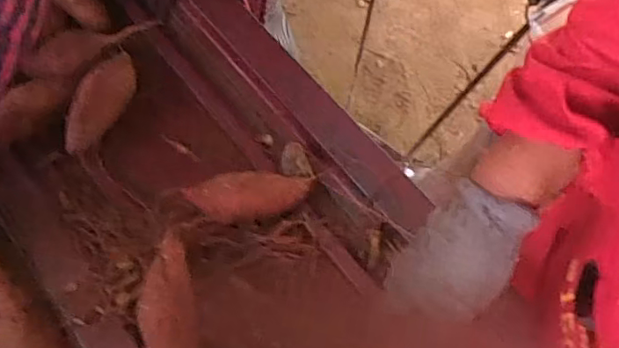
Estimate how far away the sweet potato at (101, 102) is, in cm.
61.0
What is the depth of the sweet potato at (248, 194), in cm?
56.5
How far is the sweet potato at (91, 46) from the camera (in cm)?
63.8
